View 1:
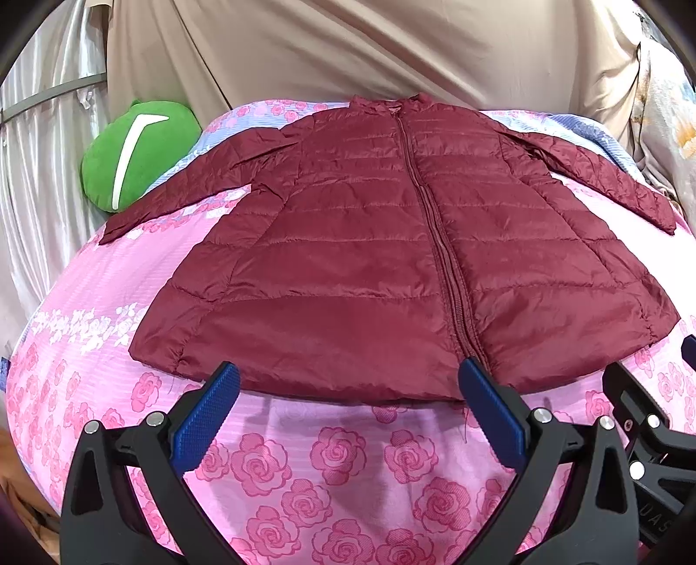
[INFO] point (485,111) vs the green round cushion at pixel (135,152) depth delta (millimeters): 83
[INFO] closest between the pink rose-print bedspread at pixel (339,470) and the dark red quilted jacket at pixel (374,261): pink rose-print bedspread
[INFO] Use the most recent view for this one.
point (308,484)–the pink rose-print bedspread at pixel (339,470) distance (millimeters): 20
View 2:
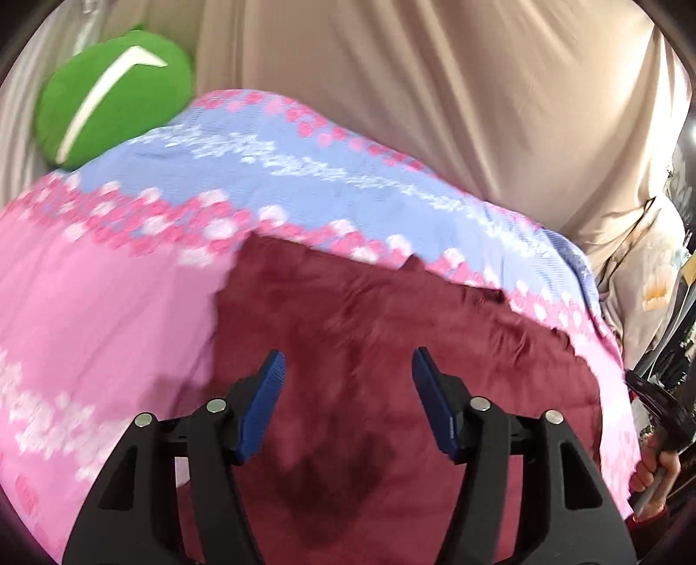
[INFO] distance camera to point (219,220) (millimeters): 293
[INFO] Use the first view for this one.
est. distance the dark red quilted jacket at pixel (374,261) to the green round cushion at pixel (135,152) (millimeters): 678
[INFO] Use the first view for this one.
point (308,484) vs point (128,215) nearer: point (308,484)
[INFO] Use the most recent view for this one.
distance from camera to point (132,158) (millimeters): 290
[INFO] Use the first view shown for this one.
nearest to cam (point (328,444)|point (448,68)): point (328,444)
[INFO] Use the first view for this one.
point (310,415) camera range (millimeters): 148
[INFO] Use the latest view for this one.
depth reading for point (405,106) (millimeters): 434
